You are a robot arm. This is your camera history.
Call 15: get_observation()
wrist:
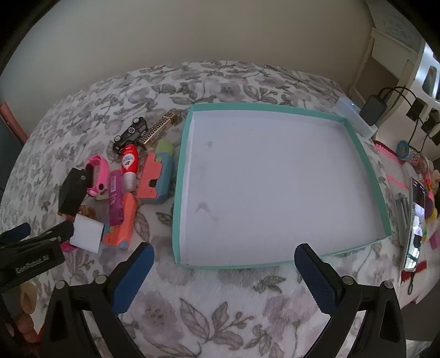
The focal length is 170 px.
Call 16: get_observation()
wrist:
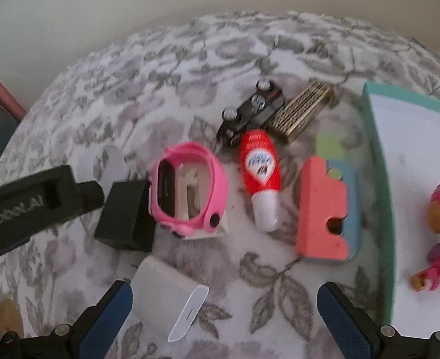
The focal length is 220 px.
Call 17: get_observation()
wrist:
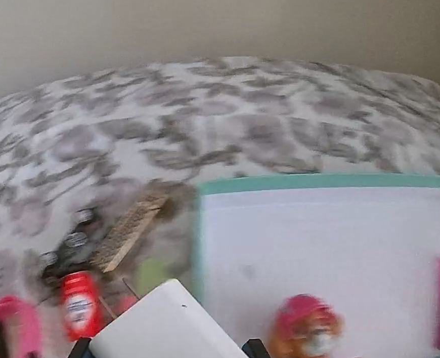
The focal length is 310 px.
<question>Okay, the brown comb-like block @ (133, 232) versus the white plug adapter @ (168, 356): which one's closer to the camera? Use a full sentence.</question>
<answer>Looking at the brown comb-like block @ (133, 232) and the white plug adapter @ (168, 356), what sits nearer the lens is the white plug adapter.</answer>
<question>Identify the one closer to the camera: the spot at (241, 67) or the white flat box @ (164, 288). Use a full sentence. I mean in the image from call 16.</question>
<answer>Weighing the spot at (241, 67) against the white flat box @ (164, 288) for camera distance, the nearer is the white flat box @ (164, 288).</answer>
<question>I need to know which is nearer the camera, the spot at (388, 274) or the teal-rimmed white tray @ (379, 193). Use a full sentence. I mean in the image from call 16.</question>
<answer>Between the spot at (388, 274) and the teal-rimmed white tray @ (379, 193), the one closer to the camera is the spot at (388, 274).</answer>
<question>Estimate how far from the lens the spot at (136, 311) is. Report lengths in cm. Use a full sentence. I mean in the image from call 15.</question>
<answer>Along the camera's viewing axis, the spot at (136, 311) is 14.4 cm out.</answer>
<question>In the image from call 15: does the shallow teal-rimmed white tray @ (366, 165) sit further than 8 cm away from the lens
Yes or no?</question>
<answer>yes</answer>
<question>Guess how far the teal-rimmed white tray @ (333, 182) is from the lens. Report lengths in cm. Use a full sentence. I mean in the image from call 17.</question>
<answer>The camera is separated from the teal-rimmed white tray @ (333, 182) by 24.3 cm.</answer>
